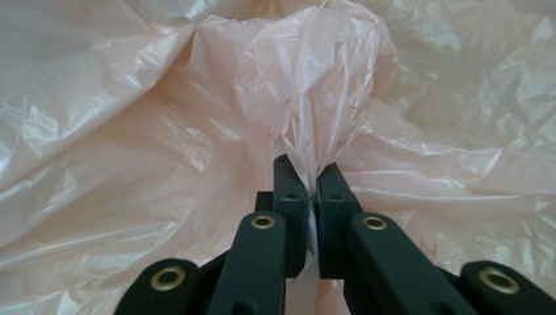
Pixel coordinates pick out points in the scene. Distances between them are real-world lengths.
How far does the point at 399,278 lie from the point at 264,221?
0.04 metres

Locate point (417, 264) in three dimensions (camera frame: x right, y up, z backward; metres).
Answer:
(0.029, -0.022, -0.059)

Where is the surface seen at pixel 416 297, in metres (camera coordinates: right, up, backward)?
(0.025, -0.025, -0.050)

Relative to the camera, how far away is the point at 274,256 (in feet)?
0.20

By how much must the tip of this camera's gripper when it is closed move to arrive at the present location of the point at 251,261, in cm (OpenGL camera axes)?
(-1.4, -1.5, 5.3)

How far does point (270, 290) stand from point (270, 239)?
1.6cm

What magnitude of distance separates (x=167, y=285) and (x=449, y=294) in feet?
0.17

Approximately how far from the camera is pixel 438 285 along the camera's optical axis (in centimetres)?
5.3

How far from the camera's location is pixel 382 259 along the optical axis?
2.39 inches

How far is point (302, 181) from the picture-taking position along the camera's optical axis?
93 millimetres

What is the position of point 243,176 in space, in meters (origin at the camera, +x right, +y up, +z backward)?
(-0.024, -0.014, -0.204)

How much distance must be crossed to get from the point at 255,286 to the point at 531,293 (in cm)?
5.3

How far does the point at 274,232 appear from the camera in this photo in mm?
69

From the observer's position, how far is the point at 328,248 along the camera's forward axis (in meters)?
0.08

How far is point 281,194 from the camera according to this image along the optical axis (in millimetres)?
83

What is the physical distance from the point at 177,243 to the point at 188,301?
0.14 m

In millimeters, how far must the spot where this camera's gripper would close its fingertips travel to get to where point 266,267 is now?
58

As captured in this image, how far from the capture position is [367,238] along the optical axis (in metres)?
0.07

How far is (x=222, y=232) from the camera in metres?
0.19
